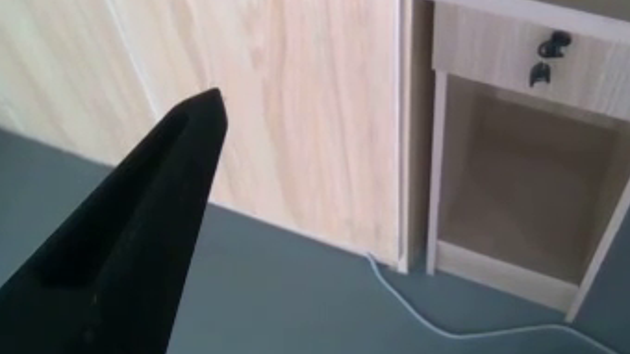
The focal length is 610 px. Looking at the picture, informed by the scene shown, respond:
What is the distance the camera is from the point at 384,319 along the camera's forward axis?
934 millimetres

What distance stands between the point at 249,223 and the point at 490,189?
0.399 metres

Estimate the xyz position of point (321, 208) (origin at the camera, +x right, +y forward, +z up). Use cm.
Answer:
(1.2, 89.1, -4.4)

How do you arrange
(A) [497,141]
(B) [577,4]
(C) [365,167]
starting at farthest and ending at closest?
(A) [497,141] > (C) [365,167] > (B) [577,4]

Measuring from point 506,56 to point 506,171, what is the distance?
411 millimetres

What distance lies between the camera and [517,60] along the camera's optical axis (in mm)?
561

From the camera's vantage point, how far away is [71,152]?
3.751 ft

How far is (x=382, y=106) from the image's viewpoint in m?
0.680

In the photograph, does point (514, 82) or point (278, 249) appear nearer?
point (514, 82)

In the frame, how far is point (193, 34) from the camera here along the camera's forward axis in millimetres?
723

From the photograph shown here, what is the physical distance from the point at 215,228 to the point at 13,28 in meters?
0.414

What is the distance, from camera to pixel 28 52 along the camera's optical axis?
90.8 centimetres

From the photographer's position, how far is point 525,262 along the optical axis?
2.823ft

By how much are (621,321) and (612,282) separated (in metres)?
0.061

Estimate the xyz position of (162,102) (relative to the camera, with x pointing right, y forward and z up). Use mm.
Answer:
(-203, 857, 101)

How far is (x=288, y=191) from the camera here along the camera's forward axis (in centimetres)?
89.7

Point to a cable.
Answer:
(549, 325)

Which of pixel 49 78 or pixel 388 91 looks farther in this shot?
pixel 49 78
